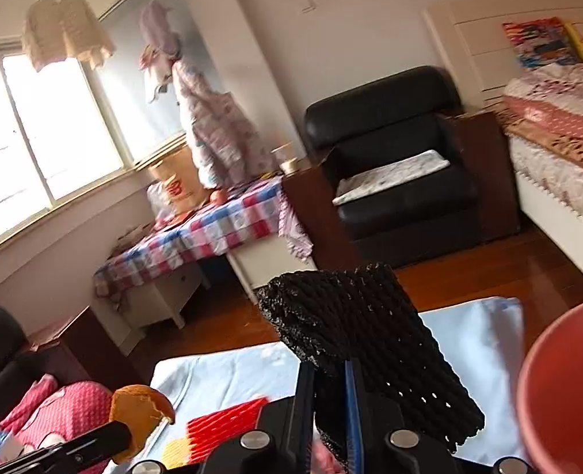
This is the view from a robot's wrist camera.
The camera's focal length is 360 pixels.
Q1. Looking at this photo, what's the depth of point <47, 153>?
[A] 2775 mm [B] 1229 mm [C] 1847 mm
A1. C

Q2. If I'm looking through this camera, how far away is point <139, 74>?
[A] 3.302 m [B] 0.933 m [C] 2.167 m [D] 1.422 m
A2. C

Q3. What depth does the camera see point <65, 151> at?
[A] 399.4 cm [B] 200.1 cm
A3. B

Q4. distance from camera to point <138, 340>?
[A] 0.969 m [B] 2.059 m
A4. B

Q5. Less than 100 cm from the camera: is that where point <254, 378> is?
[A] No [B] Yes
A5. B

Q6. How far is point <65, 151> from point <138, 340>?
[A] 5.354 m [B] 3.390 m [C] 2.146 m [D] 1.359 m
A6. D

